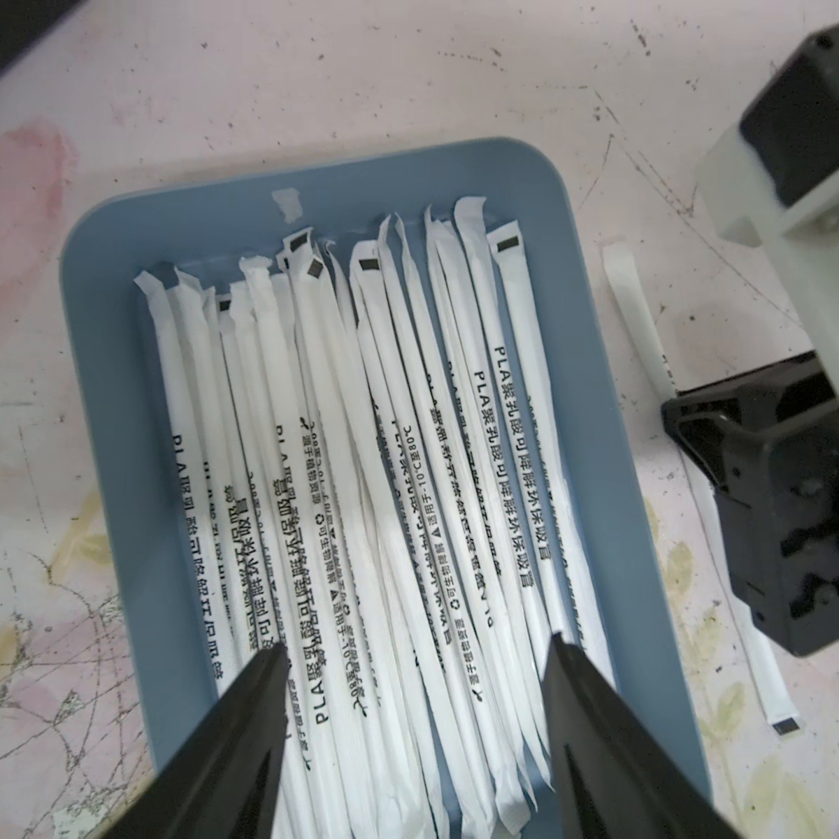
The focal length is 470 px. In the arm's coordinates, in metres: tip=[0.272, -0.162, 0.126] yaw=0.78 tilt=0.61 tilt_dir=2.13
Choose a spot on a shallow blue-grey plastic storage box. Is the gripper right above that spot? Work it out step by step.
Shallow blue-grey plastic storage box: pixel (196, 225)
Spot straight below the gripper: (383, 574)
Error right in the image ≈ -0.074 m
Error up in the image ≈ 0.128 m
Image right, in the arm's axes = (cos(yaw), sin(yaw)) = (cos(0.78), sin(0.78)) = (0.711, 0.703)
Image up, in the arm's axes = (-sin(yaw), cos(yaw)) = (-0.703, 0.711)
Move = error right × image right + error up × image up = -0.074 × (0.711, 0.703) + 0.128 × (-0.703, 0.711) = (-0.143, 0.039) m
Target = tip + move = (0.272, -0.162) + (-0.143, 0.039) = (0.129, -0.123) m
Distance to move = √((-0.143)² + 0.039²) = 0.148 m
Lined up (within 0.02 m)? 0.148 ≥ 0.02, so no
